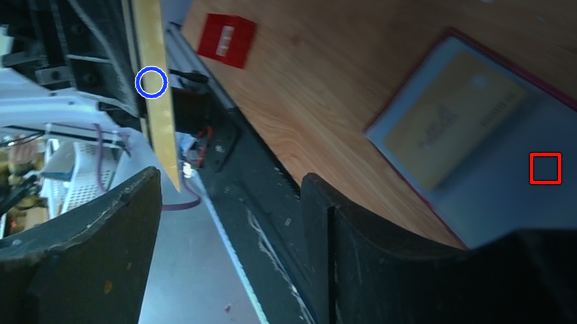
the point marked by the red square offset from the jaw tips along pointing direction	3.4 centimeters
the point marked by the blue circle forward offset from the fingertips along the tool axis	3.4 centimeters
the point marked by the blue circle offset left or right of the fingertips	3.4 centimeters left
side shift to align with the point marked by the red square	17.5 centimeters right
